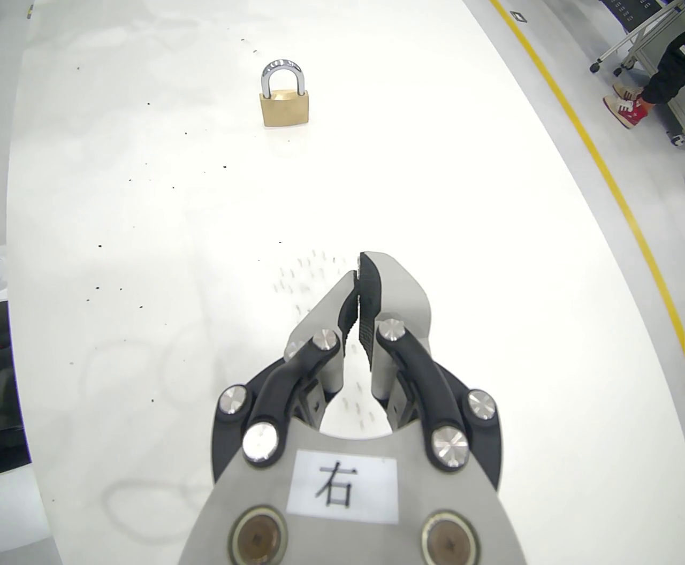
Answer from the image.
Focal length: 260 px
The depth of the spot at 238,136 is 0.242 m.
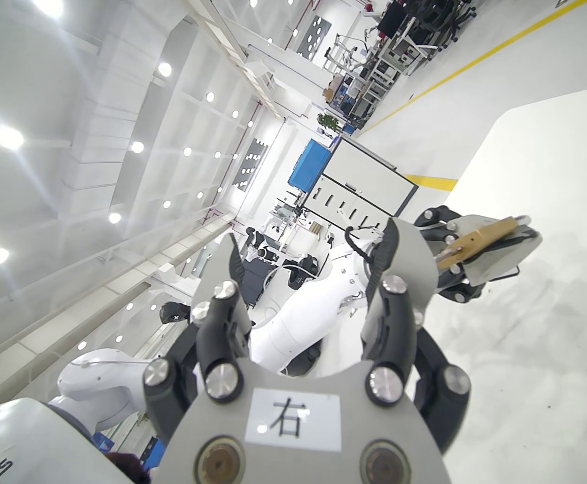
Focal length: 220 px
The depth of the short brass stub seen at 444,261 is 0.161 m.
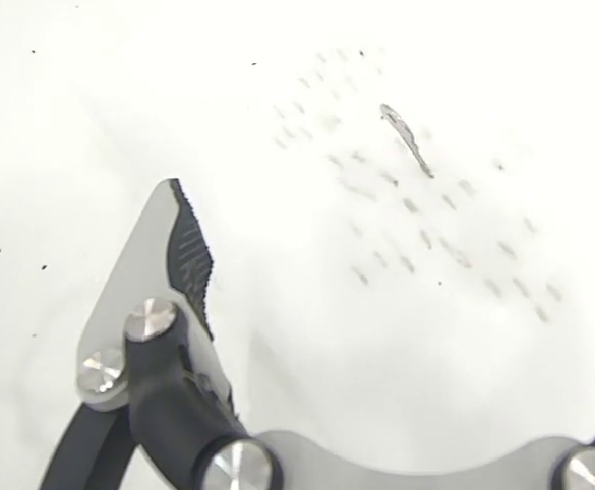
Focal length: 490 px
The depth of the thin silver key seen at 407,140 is 0.196 m.
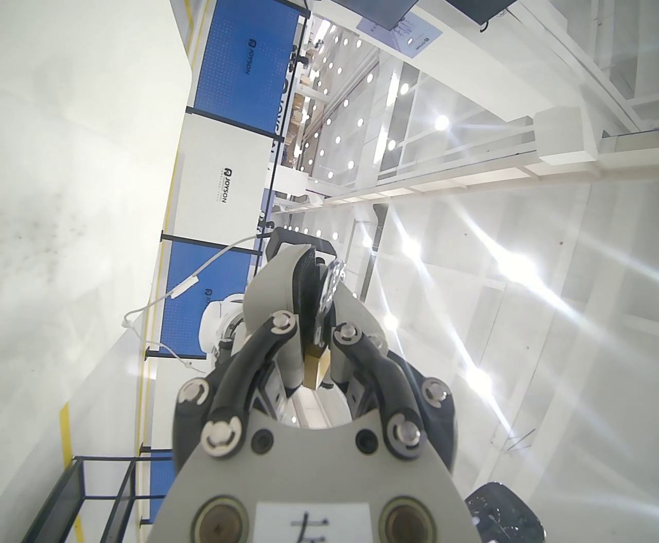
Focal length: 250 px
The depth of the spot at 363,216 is 7.962 m.
